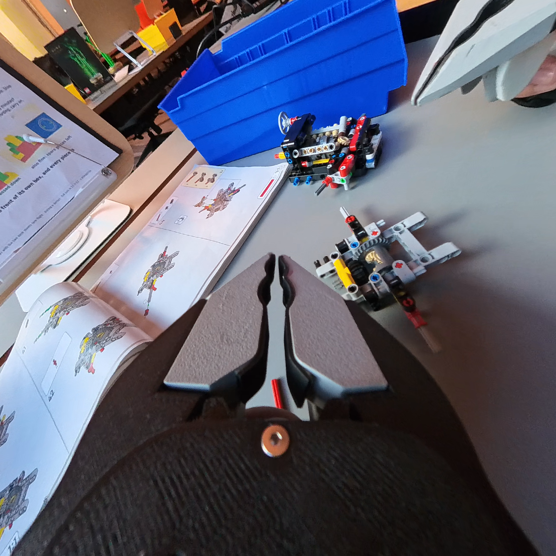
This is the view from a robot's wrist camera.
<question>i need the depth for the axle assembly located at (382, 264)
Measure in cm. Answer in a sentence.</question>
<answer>The camera is 16 centimetres from the axle assembly located at (382, 264).</answer>
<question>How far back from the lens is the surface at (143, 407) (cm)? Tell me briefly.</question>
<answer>6 centimetres or so.</answer>
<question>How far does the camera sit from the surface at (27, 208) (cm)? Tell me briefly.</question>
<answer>29 centimetres or so.</answer>
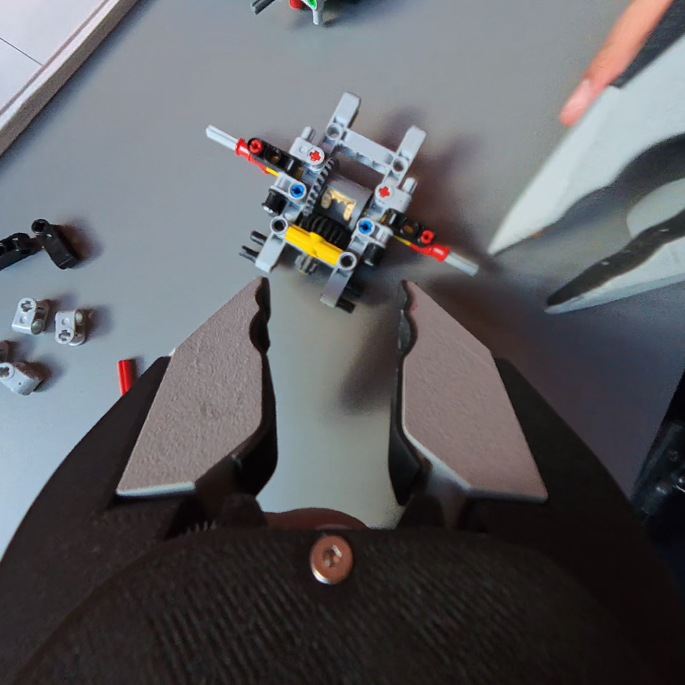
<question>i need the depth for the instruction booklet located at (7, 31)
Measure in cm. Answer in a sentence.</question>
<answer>The camera is 15 centimetres from the instruction booklet located at (7, 31).</answer>
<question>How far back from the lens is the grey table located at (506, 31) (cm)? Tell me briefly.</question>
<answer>18 centimetres or so.</answer>
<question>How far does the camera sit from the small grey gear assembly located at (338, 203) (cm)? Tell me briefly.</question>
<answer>14 centimetres or so.</answer>
